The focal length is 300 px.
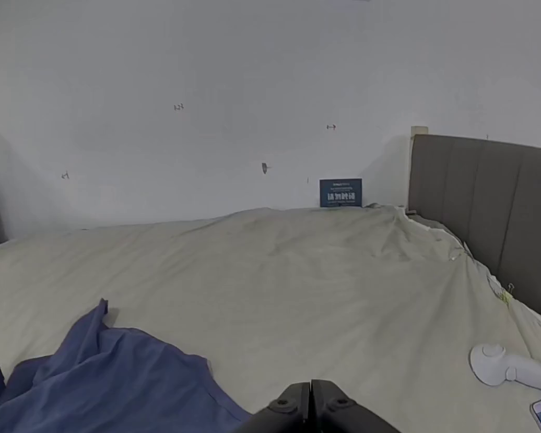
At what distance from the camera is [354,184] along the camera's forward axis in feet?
3.92

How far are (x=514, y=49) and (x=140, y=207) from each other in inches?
74.40

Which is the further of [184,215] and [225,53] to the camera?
[184,215]

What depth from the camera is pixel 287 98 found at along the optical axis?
1120 mm

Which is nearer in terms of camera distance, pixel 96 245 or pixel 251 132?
pixel 96 245

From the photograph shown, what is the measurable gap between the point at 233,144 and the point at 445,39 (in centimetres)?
101.2

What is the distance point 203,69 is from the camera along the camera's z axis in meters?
1.10

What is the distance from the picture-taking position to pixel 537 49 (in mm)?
926

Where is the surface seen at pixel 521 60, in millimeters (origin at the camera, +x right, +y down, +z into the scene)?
(1151, -819, 961)

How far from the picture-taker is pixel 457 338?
1.190ft

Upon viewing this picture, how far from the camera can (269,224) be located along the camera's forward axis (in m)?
0.99

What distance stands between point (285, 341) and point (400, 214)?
64.7 centimetres

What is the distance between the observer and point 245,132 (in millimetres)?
1163

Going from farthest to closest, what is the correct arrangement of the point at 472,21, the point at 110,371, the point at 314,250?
the point at 472,21
the point at 314,250
the point at 110,371

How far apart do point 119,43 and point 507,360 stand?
5.205ft

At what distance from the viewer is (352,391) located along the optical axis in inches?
12.62

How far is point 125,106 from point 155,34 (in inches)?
12.79

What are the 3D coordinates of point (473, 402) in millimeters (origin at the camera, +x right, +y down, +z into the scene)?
(248, 229, 258)

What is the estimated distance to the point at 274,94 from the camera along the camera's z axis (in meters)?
1.12

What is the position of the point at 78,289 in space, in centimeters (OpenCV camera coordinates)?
(-50.1, 16.6, 65.4)

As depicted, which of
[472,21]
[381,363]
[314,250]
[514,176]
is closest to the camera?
[381,363]

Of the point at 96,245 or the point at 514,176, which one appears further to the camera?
the point at 96,245

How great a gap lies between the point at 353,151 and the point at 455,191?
1.714ft
